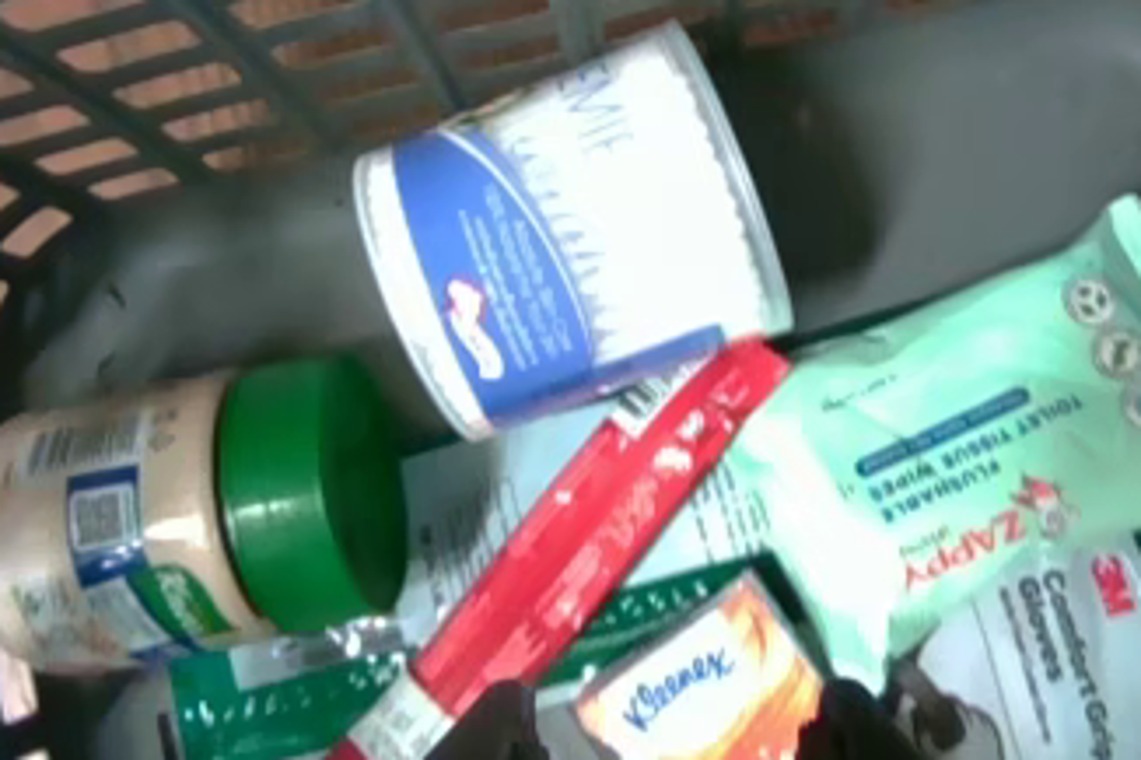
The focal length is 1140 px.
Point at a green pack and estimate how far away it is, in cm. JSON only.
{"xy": [1030, 418], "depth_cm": 28.9}
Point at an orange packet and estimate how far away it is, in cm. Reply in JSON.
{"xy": [698, 709], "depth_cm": 26.8}
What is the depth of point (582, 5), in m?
0.262
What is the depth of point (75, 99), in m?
0.247
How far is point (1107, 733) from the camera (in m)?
0.296
